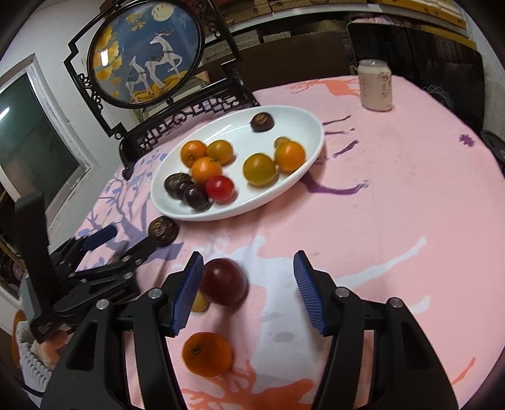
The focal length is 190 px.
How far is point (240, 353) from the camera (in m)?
0.12
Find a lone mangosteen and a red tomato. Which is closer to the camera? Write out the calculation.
Lone mangosteen: pixel (261, 122), depth ≈ 30.0 cm
Red tomato: pixel (220, 188), depth ≈ 20.7 cm
Compare the depths: 20.7 < 30.0
Closer: red tomato
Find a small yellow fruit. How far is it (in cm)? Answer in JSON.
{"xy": [200, 301], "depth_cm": 14.5}
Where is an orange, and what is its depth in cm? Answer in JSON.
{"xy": [208, 354], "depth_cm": 10.2}
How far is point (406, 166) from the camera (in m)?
0.17
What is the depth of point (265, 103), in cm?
42.4
